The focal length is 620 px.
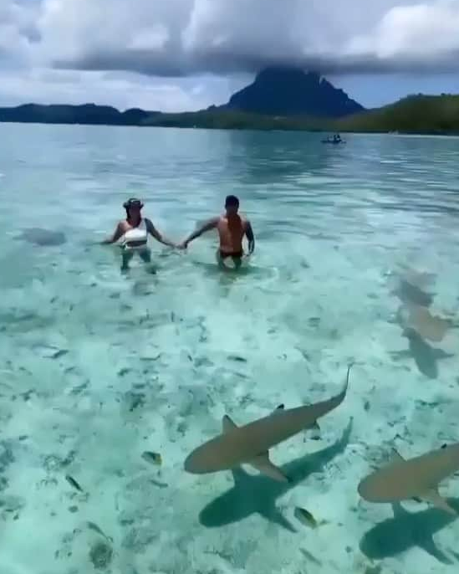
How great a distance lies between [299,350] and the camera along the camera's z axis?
841cm

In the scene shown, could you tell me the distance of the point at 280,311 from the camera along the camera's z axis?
393 inches

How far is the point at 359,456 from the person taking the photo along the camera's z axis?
5.94 m

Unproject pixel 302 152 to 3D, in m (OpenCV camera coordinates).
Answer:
(7.90, -14.56, 67.59)

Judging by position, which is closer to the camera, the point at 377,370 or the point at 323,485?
the point at 323,485

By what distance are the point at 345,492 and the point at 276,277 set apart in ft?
22.8

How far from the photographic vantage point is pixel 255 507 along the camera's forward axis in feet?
17.0

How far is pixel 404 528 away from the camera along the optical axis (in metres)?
4.99

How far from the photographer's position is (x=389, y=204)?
23211mm

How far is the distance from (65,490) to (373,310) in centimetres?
627

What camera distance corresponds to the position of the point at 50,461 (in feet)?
18.9

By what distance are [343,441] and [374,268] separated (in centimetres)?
733

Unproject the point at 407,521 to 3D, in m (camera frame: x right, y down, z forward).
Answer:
(1.46, 1.92, 5.05)

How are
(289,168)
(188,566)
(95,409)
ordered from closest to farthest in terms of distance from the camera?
(188,566) < (95,409) < (289,168)

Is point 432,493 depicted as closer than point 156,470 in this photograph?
Yes

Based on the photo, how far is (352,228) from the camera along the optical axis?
17.8 m

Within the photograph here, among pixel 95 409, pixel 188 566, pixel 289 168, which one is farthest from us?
pixel 289 168

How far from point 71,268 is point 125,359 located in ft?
16.4

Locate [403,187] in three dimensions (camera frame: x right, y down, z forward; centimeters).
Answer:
(833, -474, 2978)

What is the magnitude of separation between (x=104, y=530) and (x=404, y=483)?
2359mm

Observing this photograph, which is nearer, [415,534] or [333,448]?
[415,534]

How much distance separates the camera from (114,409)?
6.71 m

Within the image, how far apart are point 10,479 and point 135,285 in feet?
19.7
